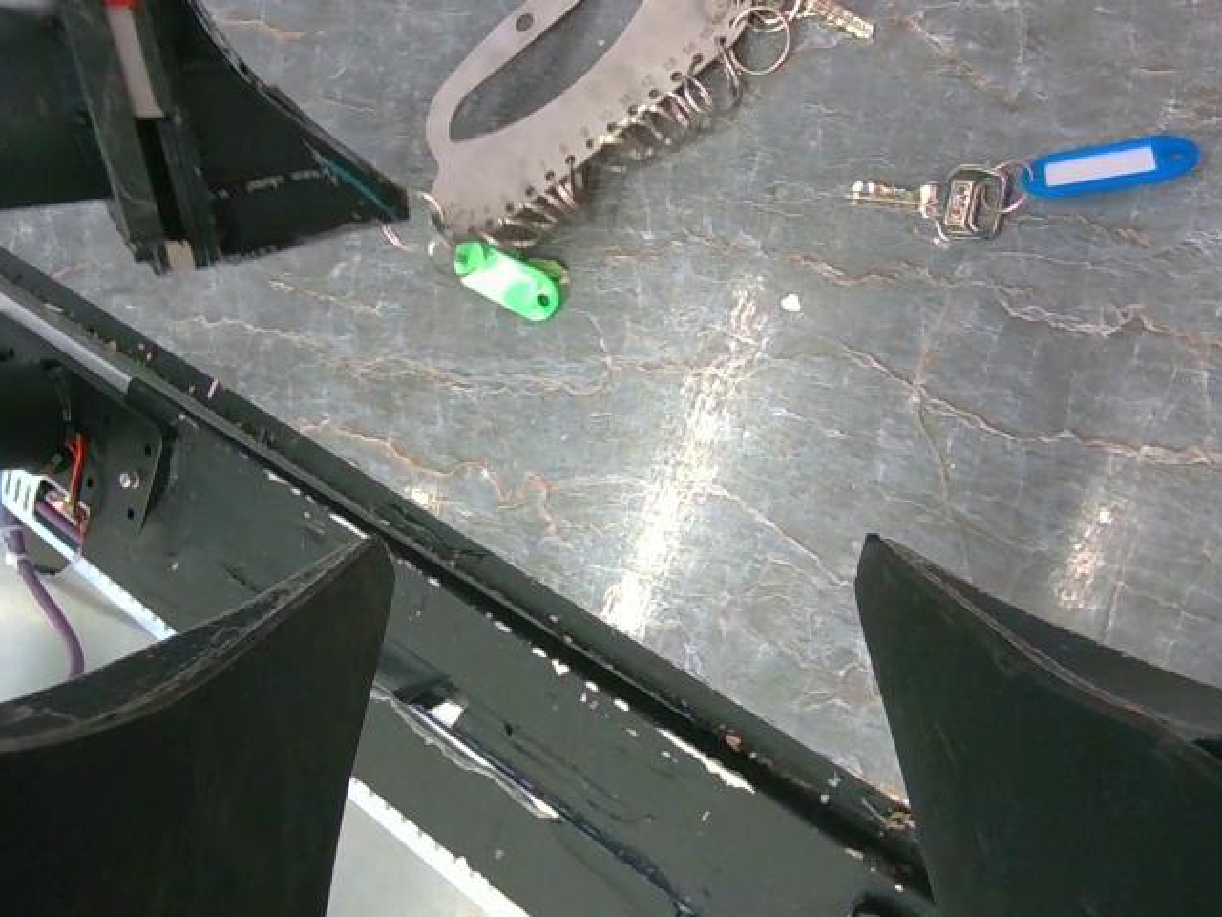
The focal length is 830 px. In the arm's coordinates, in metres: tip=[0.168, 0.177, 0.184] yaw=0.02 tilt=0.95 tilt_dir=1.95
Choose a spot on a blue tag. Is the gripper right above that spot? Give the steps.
Blue tag: at (1089, 170)
Spot straight below the gripper: (831, 498)
Gap right in the picture ≈ 0.084 m
Gap up in the picture ≈ 0.104 m
Picture right, in the arm's axes = (cos(yaw), sin(yaw)) = (cos(0.02), sin(0.02)) = (1.000, 0.020)
Picture up, in the arm's axes = (-sin(yaw), cos(yaw)) = (-0.020, 1.000)
Move = gap right * picture right + gap up * picture up = 0.084 * (1.000, 0.020) + 0.104 * (-0.020, 1.000) = (0.082, 0.106) m
New position = tip + move = (0.168, 0.177) + (0.082, 0.106) = (0.250, 0.283) m
Length of the move = sqrt(0.082^2 + 0.106^2) = 0.134 m
Lined up (within 0.02 m)? 0.134 >= 0.02, so no
